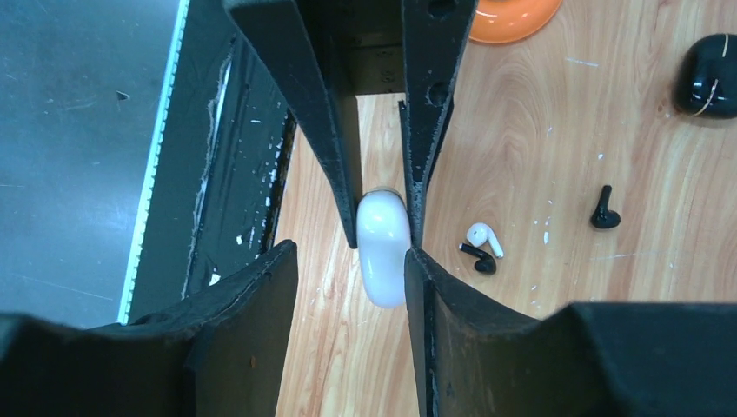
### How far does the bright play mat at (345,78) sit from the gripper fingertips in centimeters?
I don't see any bright play mat in this image.

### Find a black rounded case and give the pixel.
(706,74)

